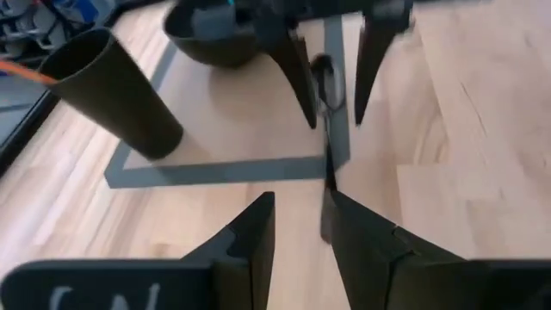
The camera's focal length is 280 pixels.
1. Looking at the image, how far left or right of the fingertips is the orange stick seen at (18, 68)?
8.5 inches to the left
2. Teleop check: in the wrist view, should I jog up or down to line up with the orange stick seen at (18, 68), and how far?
1.9 inches up
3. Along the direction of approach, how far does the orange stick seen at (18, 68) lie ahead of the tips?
5.2 inches
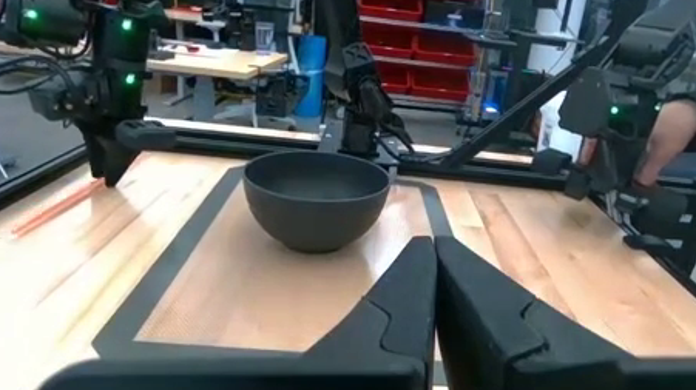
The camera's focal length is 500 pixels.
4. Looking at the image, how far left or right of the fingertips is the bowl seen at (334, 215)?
2.5 inches to the left
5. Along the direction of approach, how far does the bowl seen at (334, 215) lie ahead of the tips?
12.9 inches
